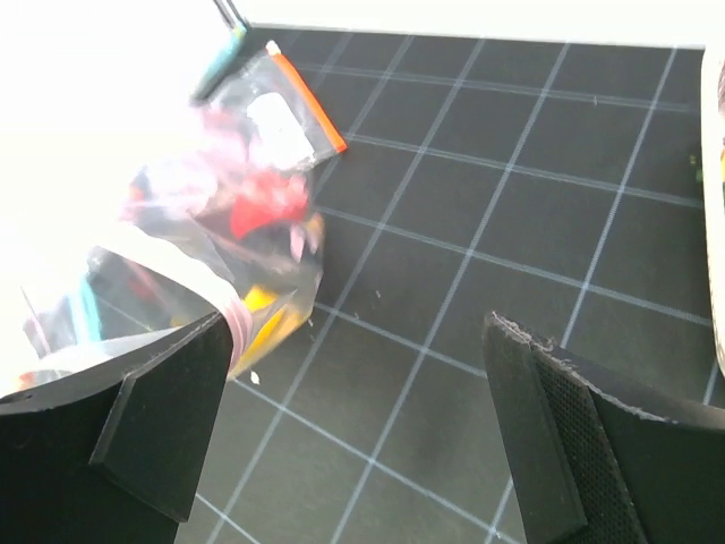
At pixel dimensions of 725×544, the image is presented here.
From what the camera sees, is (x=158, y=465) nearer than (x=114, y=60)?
Yes

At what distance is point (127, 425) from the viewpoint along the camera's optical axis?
84 millimetres

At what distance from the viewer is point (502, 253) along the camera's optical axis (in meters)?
0.428

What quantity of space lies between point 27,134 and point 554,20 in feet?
2.253

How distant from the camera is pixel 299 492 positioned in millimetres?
392

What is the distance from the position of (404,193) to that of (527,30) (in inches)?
10.40

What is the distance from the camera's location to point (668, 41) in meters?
0.472

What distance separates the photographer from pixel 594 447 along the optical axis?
7.9 centimetres

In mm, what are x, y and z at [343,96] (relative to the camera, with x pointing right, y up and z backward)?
(-28, 237, -601)

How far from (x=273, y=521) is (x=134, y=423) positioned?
1.175ft

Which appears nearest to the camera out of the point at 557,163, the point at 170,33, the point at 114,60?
the point at 557,163

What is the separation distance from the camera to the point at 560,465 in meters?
0.092

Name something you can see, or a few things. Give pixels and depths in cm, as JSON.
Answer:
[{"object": "dark gridded bench", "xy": [510, 227], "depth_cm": 43.8}]

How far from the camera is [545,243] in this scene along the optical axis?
419 millimetres

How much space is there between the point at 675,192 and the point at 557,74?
0.194 metres

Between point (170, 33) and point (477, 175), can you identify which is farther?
point (170, 33)

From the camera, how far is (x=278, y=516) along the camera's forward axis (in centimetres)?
38.9

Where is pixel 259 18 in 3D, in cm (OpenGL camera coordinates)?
(-17.9, 43.3, -75.4)
